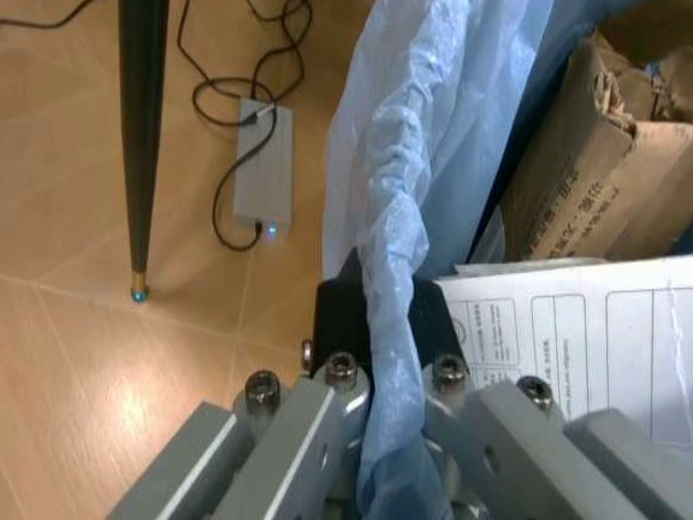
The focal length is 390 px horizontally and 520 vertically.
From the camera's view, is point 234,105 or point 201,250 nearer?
point 201,250

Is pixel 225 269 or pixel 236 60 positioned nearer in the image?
pixel 225 269

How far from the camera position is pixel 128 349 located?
2.438ft

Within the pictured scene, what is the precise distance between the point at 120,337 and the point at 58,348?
0.103 meters

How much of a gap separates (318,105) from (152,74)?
695 millimetres

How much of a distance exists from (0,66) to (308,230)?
2.327ft

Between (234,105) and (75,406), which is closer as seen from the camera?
(75,406)

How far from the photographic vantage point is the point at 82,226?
0.780 m

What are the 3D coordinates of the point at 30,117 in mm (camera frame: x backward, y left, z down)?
(-811, 669, -226)

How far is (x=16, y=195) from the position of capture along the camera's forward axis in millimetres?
755

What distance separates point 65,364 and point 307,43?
33.63 inches

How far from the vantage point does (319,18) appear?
1185 mm

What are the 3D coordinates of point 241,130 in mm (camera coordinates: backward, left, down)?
(-932, 252, -230)

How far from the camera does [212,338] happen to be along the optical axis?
804mm

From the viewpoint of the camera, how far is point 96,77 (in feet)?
2.906

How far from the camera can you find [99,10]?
937mm

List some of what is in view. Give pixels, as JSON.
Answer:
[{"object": "blue bag", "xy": [402, 258]}]

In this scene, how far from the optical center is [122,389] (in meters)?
0.720
